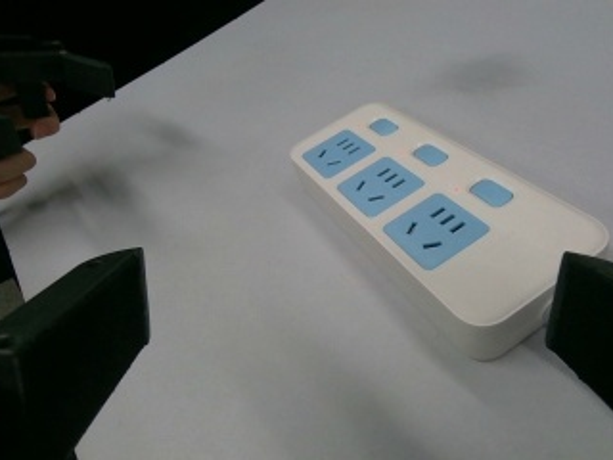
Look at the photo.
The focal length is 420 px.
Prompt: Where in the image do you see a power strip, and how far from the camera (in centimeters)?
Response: (443, 225), 18.3 cm

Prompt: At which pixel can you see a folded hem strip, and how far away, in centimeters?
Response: I don't see any folded hem strip in this image.

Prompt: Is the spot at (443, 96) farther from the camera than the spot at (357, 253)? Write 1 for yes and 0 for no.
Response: 1

